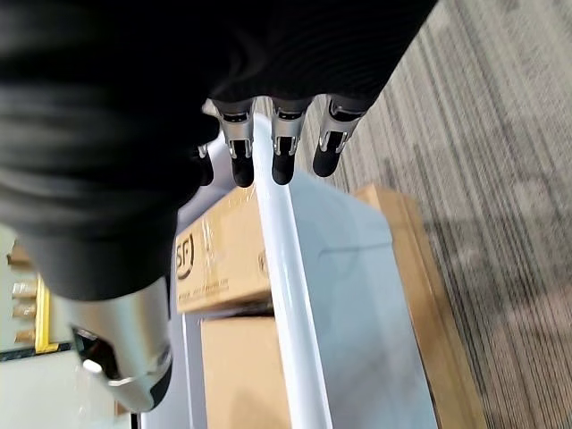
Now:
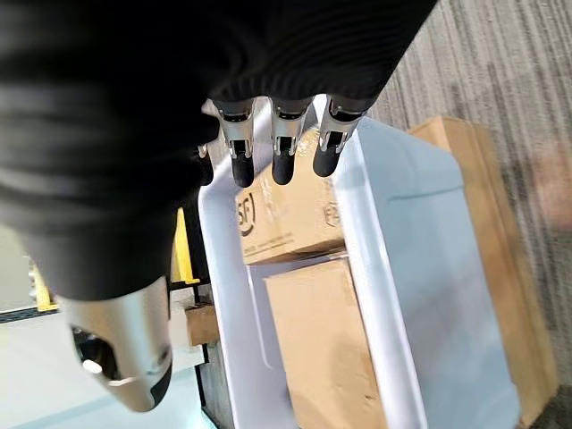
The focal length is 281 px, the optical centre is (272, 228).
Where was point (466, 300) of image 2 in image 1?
[396, 360]
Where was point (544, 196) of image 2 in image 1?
[466, 261]
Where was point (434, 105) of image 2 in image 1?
[370, 175]
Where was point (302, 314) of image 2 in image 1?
[234, 374]
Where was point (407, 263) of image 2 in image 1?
[335, 316]
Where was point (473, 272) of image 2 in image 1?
[403, 330]
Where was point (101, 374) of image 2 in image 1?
on the gripper
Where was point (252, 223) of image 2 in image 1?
[189, 267]
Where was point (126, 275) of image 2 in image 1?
on the gripper
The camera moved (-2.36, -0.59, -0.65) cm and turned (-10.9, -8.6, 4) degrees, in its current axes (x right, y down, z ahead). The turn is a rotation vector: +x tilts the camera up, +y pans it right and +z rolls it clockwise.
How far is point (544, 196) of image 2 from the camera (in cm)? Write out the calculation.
Match in image 1: (466, 261)
Lens distortion: small
With the camera's turn undone = (466, 261) rotated by (10.9, 8.6, -4) degrees = (536, 191)
Shift in x = 536 - 544 = -8 px, too small to triangulate
Depth by eye ~ 42.9 cm
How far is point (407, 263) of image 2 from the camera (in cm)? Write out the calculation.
Match in image 1: (335, 316)
Lens distortion: small
With the camera's turn undone = (335, 316) rotated by (10.9, 8.6, -4) degrees = (382, 257)
Shift in x = 382 - 407 = -25 px
Pixels from centre = 382 - 272 = 110 px
Depth = (focal length * move right - pixels from centre * move ahead) / shift = (281 * (-2.36) - 110 * (-0.65)) / (-25) = (-663.16 - (-71.5)) / (-25) = -591.66 / (-25) = 23.7 cm
